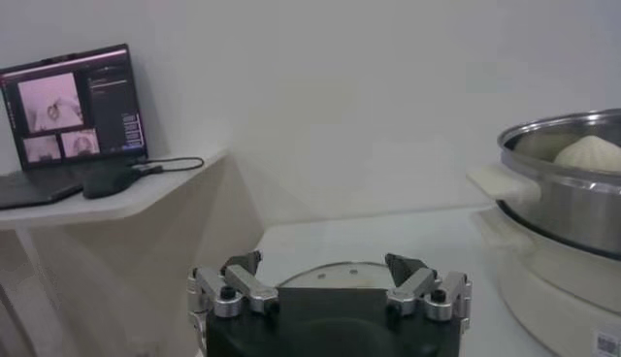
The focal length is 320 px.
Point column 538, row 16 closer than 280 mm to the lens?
Nope
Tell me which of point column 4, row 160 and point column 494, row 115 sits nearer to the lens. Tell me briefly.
Going with point column 494, row 115.
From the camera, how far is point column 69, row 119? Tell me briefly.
Somewhere near 724 mm.
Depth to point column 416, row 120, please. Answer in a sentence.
Point column 416, row 120 sits about 657 mm away.
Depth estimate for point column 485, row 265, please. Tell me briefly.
Roughly 498 mm.
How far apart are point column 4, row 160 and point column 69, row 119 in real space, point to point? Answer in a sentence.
It's about 274 mm.
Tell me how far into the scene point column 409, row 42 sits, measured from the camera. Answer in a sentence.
Its depth is about 616 mm.
